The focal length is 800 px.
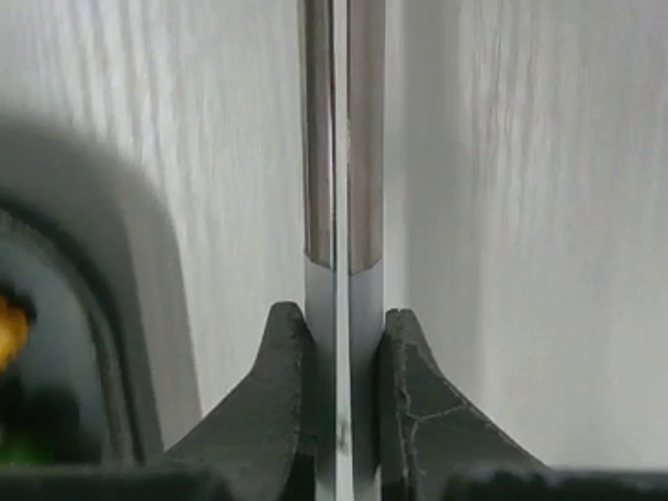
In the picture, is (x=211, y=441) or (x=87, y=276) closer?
(x=211, y=441)

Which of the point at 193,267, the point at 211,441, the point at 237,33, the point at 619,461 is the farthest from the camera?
the point at 619,461

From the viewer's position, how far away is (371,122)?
0.570ft

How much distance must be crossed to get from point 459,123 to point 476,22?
0.073ft

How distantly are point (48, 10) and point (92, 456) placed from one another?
12.2cm

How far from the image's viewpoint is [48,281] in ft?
0.643

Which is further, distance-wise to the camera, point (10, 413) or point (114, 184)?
point (10, 413)

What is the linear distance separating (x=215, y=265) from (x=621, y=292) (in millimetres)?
99

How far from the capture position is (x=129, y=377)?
0.672ft

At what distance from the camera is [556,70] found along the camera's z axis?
16.7 cm

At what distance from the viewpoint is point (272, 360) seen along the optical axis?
0.373 ft

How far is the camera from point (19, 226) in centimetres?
18.8

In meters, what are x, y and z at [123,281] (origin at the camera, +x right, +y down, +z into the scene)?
(-0.051, 0.008, 0.197)

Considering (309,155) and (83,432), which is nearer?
(309,155)

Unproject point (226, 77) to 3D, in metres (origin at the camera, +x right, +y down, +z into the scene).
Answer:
(-0.023, -0.037, 0.171)

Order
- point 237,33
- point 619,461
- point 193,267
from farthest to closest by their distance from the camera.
1. point 619,461
2. point 193,267
3. point 237,33

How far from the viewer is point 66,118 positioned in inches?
6.98

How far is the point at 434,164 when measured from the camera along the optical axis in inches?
7.02

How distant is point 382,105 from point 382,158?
0.012 metres

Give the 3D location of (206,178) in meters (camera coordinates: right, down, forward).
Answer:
(-0.029, -0.017, 0.183)

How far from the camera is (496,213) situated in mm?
184

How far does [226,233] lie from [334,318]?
65mm
